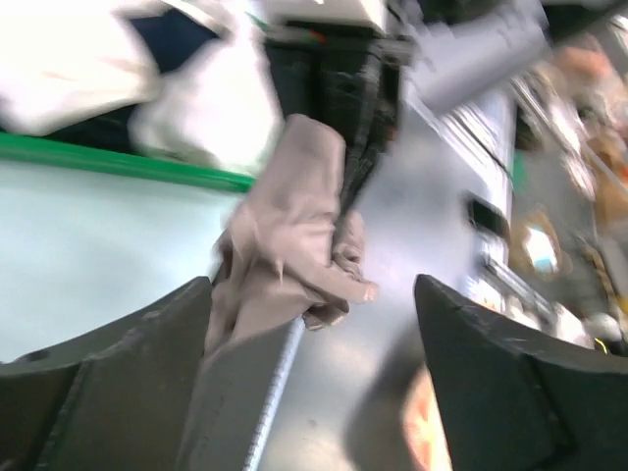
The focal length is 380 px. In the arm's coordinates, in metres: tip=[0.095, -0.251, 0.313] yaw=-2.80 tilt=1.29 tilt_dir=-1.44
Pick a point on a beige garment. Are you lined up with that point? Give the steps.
Beige garment: pixel (282, 275)
Going straight down, the gripper lands at: (277, 290)
Offset right in the picture ~ 0.001 m
Offset up in the picture ~ 0.007 m
Picture right, in the arm's axes = (cos(yaw), sin(yaw)) = (cos(-2.80), sin(-2.80)) = (-0.942, -0.335)
Picture up, in the arm's axes = (-sin(yaw), cos(yaw)) = (0.335, -0.942)
Move = offset right * picture right + offset up * picture up = 0.001 * (-0.942, -0.335) + 0.007 * (0.335, -0.942) = (0.001, -0.007) m
New position = tip + move = (0.095, -0.251) + (0.001, -0.007) = (0.096, -0.258) m
Distance to move = sqrt(0.001**2 + (-0.007)**2) = 0.007 m
Lined up (within 0.02 m)? 0.007 < 0.02, so yes
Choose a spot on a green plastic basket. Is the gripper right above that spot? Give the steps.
Green plastic basket: pixel (16, 147)
Going straight down, the gripper lands at: (277, 290)
Offset right in the picture ~ -0.124 m
Offset up in the picture ~ 0.140 m
Picture right, in the arm's axes = (cos(yaw), sin(yaw)) = (cos(-2.80), sin(-2.80)) = (-0.942, -0.335)
Picture up, in the arm's axes = (-sin(yaw), cos(yaw)) = (0.335, -0.942)
Move = offset right * picture right + offset up * picture up = -0.124 * (-0.942, -0.335) + 0.140 * (0.335, -0.942) = (0.164, -0.090) m
New position = tip + move = (0.095, -0.251) + (0.164, -0.090) = (0.259, -0.341) m
Distance to move = sqrt(0.164**2 + (-0.090)**2) = 0.187 m
Lined up (within 0.02 m)? 0.187 >= 0.02, so no
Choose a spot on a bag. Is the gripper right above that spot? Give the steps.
Bag: pixel (71, 69)
Going straight down, the gripper lands at: (277, 290)
Offset right in the picture ~ -0.101 m
Offset up in the picture ~ 0.215 m
Picture right, in the arm's axes = (cos(yaw), sin(yaw)) = (cos(-2.80), sin(-2.80)) = (-0.942, -0.335)
Picture up, in the arm's axes = (-sin(yaw), cos(yaw)) = (0.335, -0.942)
Move = offset right * picture right + offset up * picture up = -0.101 * (-0.942, -0.335) + 0.215 * (0.335, -0.942) = (0.167, -0.169) m
New position = tip + move = (0.095, -0.251) + (0.167, -0.169) = (0.262, -0.420) m
Distance to move = sqrt(0.167**2 + (-0.169)**2) = 0.238 m
Lined up (within 0.02 m)? 0.238 >= 0.02, so no
